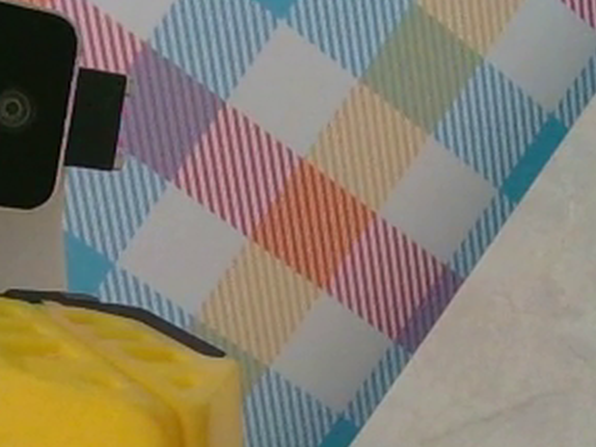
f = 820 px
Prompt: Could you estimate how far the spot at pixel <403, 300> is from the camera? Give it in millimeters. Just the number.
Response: 796

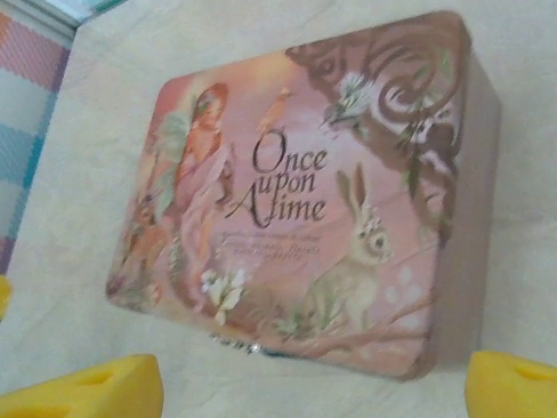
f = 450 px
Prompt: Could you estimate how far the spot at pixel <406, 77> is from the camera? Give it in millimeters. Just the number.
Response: 219

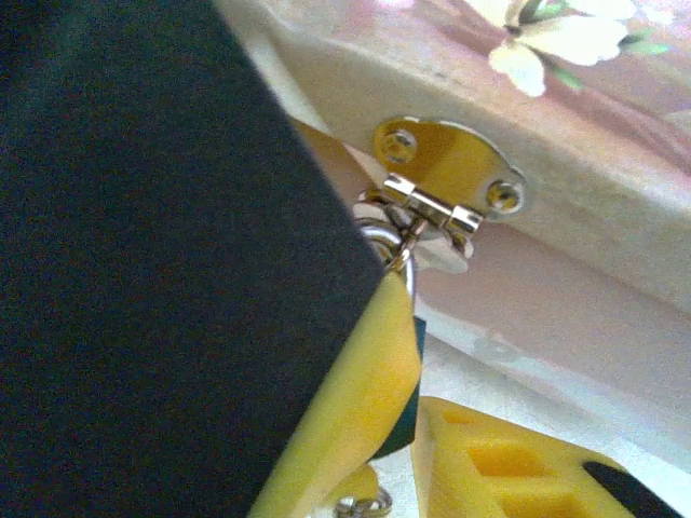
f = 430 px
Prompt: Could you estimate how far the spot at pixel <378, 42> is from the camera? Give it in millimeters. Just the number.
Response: 55

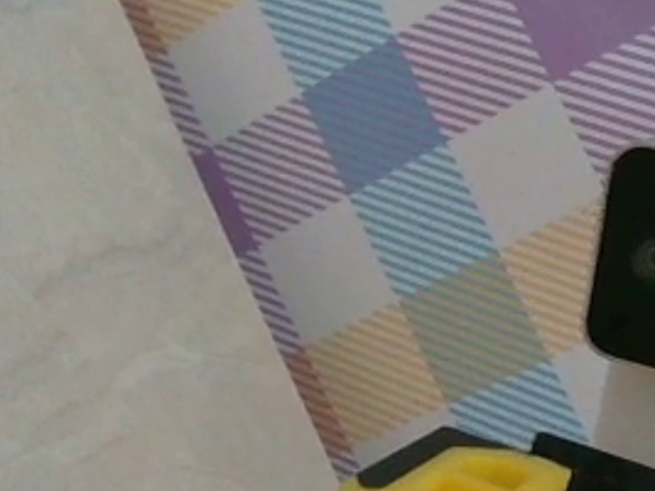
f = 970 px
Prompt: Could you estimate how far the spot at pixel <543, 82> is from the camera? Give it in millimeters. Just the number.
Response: 679

